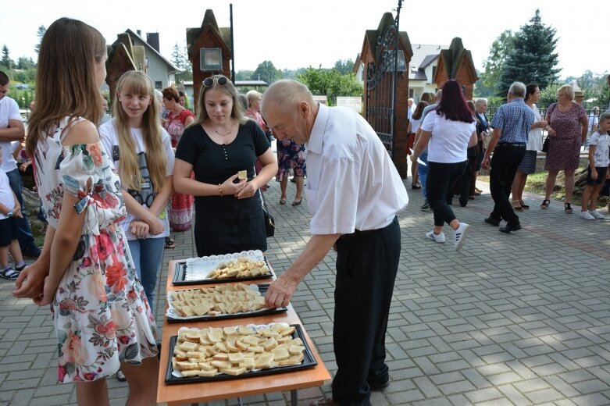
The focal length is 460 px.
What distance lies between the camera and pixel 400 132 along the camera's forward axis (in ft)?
35.8

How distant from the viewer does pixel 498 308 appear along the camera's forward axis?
4.21 meters

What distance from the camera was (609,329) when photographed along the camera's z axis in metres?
3.79

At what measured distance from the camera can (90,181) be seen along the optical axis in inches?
67.6

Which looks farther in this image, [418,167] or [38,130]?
[418,167]

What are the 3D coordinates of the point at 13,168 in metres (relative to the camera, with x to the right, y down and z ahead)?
(-3.30, -0.39, 5.24)

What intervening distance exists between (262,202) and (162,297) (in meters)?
1.70

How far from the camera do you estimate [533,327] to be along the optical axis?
12.6ft

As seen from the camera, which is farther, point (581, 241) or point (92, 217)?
point (581, 241)

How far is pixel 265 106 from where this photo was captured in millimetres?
2115

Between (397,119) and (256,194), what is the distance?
8038 mm

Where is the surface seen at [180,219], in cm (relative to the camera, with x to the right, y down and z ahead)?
(-166, 21, 619)

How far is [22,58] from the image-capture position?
50562mm

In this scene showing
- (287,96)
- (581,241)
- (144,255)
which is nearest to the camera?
(287,96)

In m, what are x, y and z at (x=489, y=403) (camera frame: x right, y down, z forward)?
(1.13, 1.23, 2.83)

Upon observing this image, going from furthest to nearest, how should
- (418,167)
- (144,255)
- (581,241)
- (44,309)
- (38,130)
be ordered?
1. (418,167)
2. (581,241)
3. (44,309)
4. (144,255)
5. (38,130)

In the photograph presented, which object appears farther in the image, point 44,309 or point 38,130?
point 44,309

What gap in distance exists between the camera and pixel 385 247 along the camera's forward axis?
237 cm

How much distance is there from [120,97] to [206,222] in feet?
3.19

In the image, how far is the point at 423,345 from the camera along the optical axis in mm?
3566

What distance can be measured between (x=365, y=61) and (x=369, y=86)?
0.81 m

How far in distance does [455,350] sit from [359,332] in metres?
1.42

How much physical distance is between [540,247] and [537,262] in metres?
0.65
